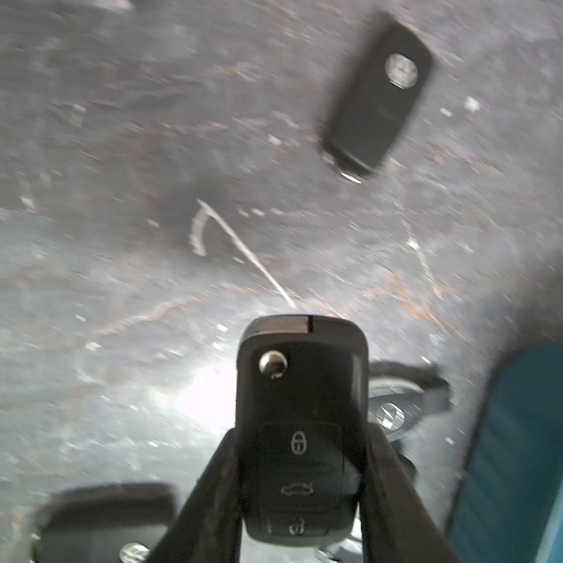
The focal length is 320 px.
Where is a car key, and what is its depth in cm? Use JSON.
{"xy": [300, 354], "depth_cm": 7.2}
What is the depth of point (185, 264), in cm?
15.9
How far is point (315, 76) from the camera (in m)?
0.157
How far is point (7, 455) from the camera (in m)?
0.157
